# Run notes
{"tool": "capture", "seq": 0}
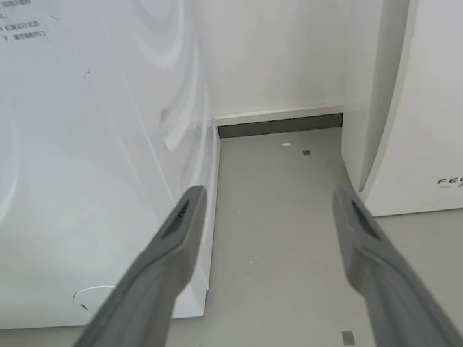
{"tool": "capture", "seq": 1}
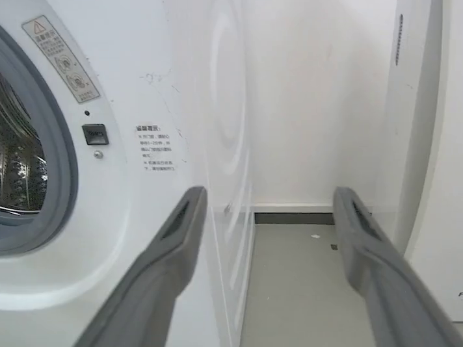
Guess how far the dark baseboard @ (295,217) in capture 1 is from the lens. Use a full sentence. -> The distance between the camera and the dark baseboard @ (295,217) in capture 1 comes out to 95.8 centimetres.
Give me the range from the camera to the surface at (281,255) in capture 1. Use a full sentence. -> The range from the camera to the surface at (281,255) in capture 1 is 85.3 centimetres.
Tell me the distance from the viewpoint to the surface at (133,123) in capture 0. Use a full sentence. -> The range from the camera to the surface at (133,123) in capture 0 is 30.8 centimetres.
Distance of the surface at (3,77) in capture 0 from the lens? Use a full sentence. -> The scene depth at the surface at (3,77) in capture 0 is 24.5 centimetres.
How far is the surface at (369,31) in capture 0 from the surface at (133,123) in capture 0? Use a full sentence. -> The 3D distance between the surface at (369,31) in capture 0 and the surface at (133,123) in capture 0 comes to 35.4 centimetres.
